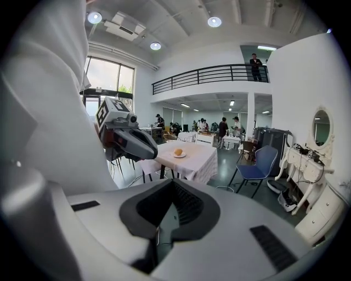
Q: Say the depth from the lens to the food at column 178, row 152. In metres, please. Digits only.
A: 0.82
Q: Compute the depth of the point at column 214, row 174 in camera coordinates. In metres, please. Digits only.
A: 1.05
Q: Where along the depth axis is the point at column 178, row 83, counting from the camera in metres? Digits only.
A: 4.01
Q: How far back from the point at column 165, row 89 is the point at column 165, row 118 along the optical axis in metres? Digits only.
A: 1.96
